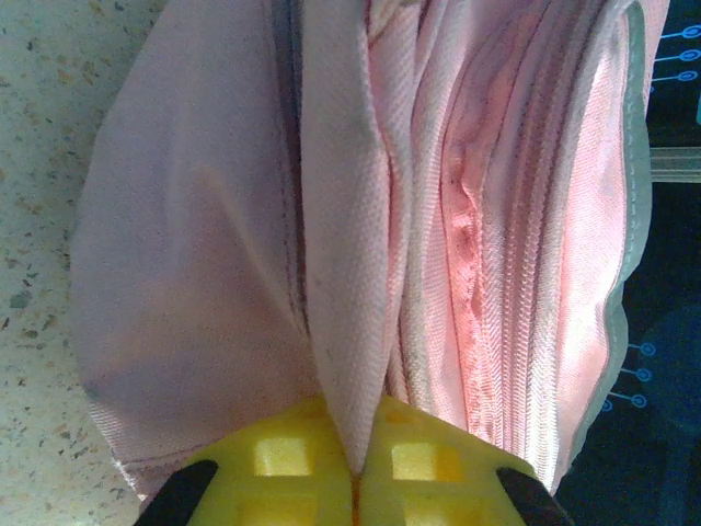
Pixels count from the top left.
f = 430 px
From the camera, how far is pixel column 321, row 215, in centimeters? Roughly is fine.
approx. 7 cm
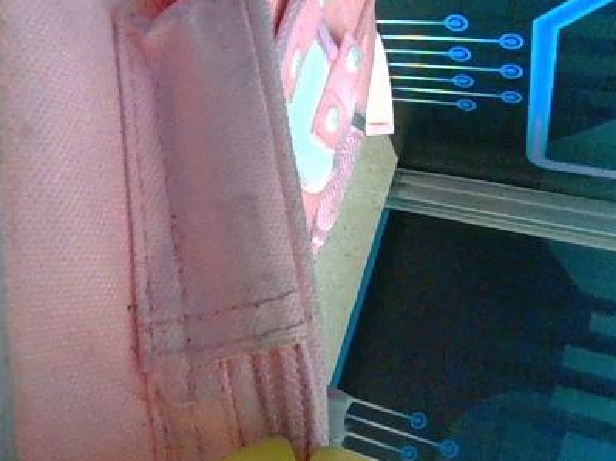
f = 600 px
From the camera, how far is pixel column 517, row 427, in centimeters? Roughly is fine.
approx. 62 cm
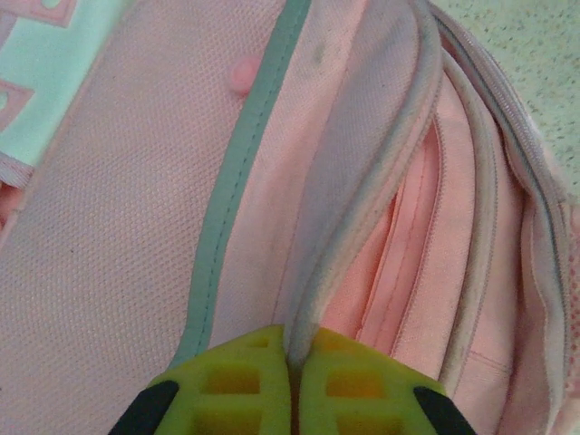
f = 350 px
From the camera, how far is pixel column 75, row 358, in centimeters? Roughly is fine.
approx. 12 cm
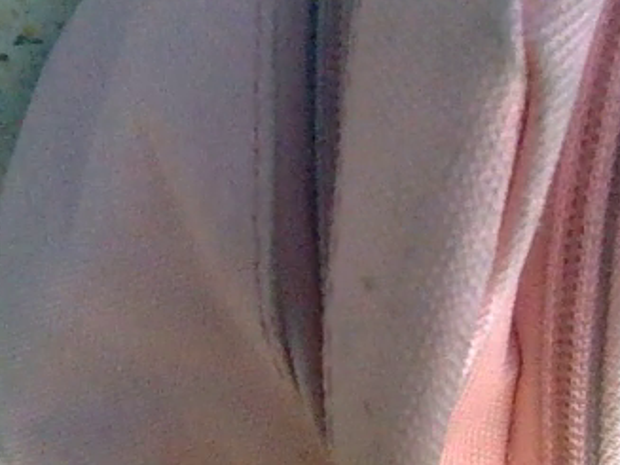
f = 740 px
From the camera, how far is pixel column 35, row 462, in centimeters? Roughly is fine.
approx. 10 cm
